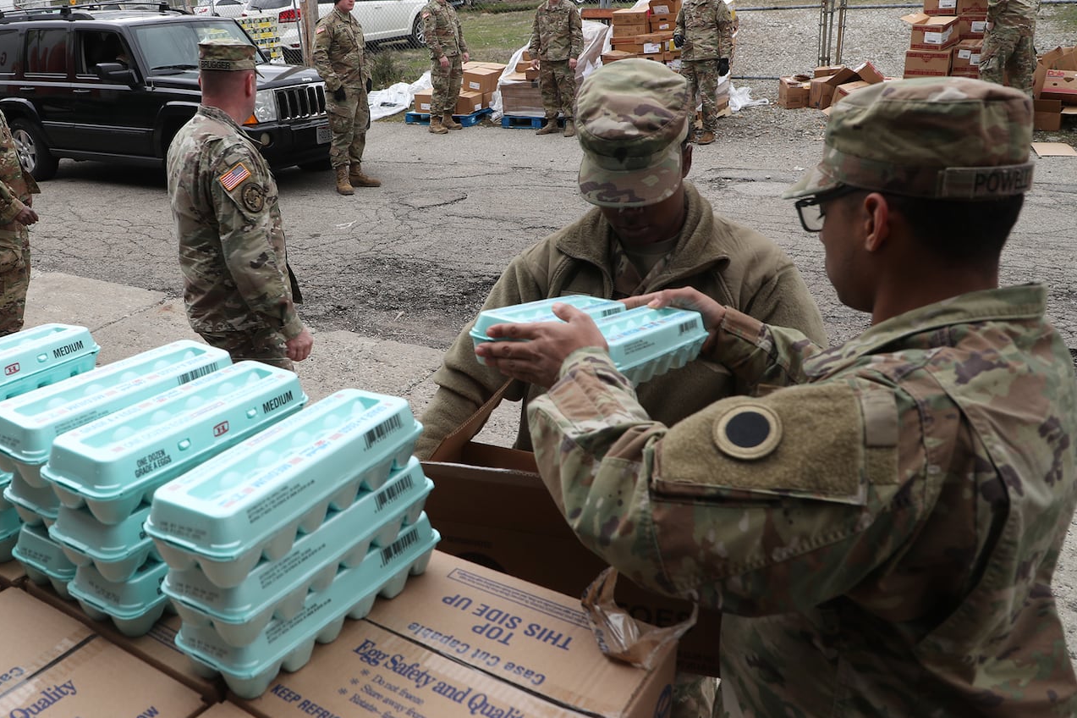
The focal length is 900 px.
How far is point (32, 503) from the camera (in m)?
1.728
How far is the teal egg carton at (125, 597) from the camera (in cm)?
164.9
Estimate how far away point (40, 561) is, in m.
1.783
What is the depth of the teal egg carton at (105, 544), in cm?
159.8
